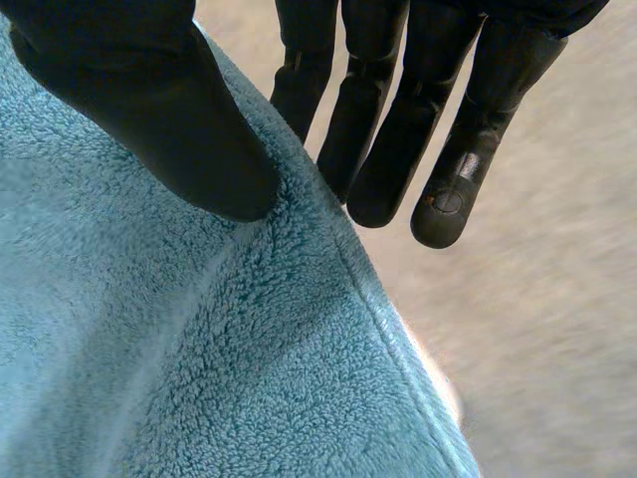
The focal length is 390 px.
Depth to point (570,281), please. [inches] -> 24.0
Find the distance between point (492,318) and the camera. [inches] -> 26.6
How far into the scene is point (628,278), counting from the camera? [inches] -> 22.5
Compute the depth of point (589,415) in camera coordinates. [inches] -> 24.9
What's the depth of point (610,453) in this frame? [inches] -> 24.8
Find the depth of point (569,392). [inches] -> 25.2
distance from camera to point (470,349)? [inches] -> 27.7
